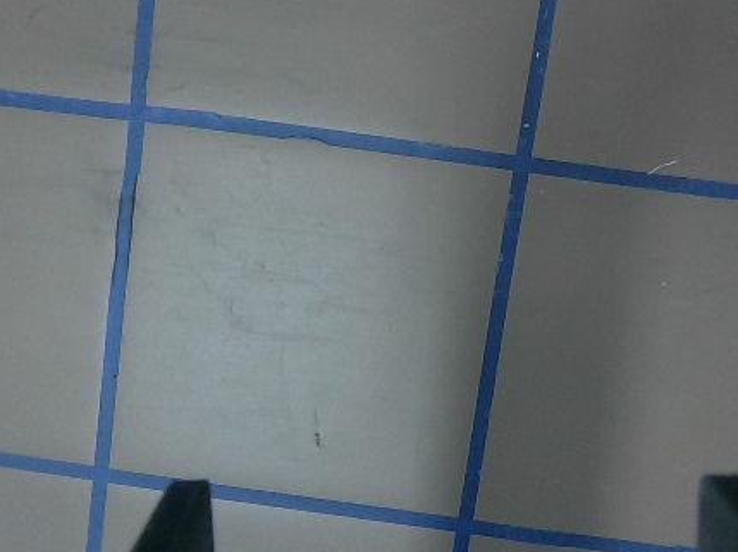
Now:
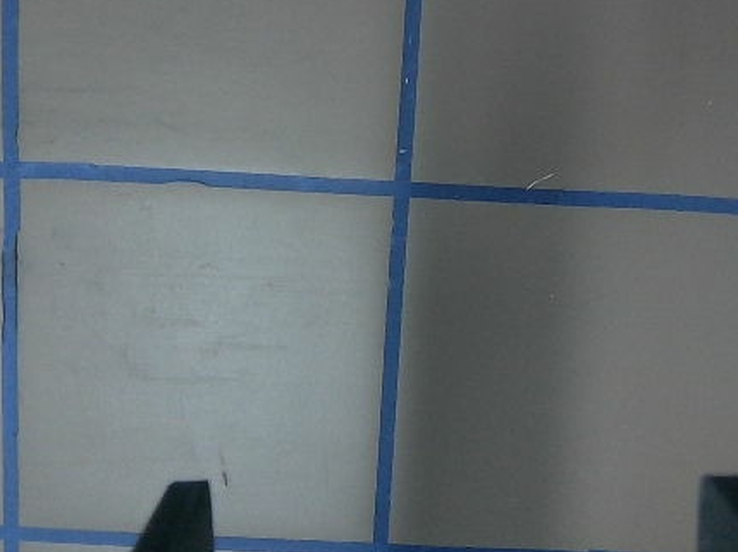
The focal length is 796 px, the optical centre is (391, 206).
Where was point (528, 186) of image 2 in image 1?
[650, 171]
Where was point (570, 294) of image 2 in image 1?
[682, 284]
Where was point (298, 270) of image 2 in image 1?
[410, 237]
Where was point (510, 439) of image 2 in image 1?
[607, 425]
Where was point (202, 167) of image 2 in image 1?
[324, 125]
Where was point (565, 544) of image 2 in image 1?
[652, 537]
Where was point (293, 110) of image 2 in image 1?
[421, 76]
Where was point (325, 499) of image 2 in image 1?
[415, 469]
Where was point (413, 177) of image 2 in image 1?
[535, 153]
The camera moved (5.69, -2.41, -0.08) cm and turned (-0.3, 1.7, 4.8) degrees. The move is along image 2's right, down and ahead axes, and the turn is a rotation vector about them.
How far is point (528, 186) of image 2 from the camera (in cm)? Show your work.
Same point in image 1: (650, 171)
Lens distortion: small
With the camera's turn undone = (650, 171) rotated by (0.3, -1.7, -4.8) degrees = (620, 147)
Shift in x = 620 - 528 = 92 px
Pixels from centre = 620 - 391 = 229 px
Depth = (focal length * move right - pixels from centre * move ahead) / shift = (796 * 5.69 - 229 * (-0.08)) / 92 = (4529.24 - (-18.32)) / 92 = 4547.56 / 92 = 49.4 cm
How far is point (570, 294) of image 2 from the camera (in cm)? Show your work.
Same point in image 1: (682, 284)
Lens distortion: small
With the camera's turn undone = (682, 284) rotated by (0.3, -1.7, -4.8) degrees = (661, 256)
Shift in x = 661 - 570 = 91 px
Pixels from centre = 661 - 391 = 270 px
Depth = (focal length * move right - pixels from centre * move ahead) / shift = (796 * 5.69 - 270 * (-0.08)) / 91 = (4529.24 - (-21.6)) / 91 = 4550.84 / 91 = 50.0 cm
